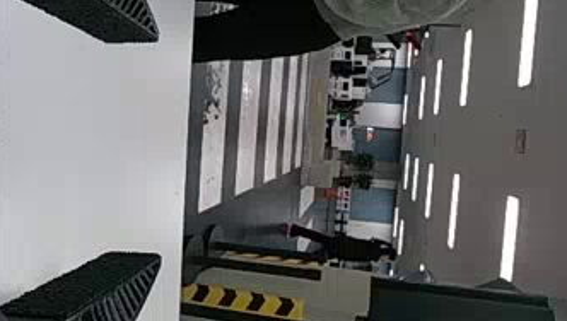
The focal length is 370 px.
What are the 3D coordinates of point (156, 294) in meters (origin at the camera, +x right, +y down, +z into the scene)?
(-0.224, 0.236, 0.669)

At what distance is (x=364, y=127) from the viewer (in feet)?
31.10

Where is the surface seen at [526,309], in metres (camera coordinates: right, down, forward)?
(0.969, 0.596, 1.459)

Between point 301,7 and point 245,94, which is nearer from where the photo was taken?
point 301,7

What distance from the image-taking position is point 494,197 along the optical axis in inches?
171.89

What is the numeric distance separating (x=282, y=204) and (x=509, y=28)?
3.66 meters

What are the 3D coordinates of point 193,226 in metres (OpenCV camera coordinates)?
(-0.611, 0.448, 2.576)

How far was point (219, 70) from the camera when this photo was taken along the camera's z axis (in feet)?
8.95

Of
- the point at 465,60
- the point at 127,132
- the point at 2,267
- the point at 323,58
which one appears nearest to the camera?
the point at 2,267

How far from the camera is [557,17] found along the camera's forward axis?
3145 millimetres

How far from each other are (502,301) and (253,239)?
9.333 feet

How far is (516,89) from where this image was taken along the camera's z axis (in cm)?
393.9

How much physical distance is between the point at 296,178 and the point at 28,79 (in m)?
5.97

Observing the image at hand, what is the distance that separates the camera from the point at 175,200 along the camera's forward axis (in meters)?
0.71

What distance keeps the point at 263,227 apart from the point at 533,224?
2772mm

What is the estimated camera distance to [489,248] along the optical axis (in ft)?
14.47

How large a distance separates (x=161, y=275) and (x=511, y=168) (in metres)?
4.23

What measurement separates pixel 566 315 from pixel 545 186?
3.922 ft

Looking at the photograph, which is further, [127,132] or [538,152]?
[538,152]

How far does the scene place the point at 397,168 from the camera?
9.39 meters

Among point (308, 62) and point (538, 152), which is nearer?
point (538, 152)

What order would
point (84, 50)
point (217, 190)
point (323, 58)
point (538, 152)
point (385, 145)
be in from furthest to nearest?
point (385, 145) > point (323, 58) > point (538, 152) > point (217, 190) > point (84, 50)

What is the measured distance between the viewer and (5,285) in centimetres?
38.4
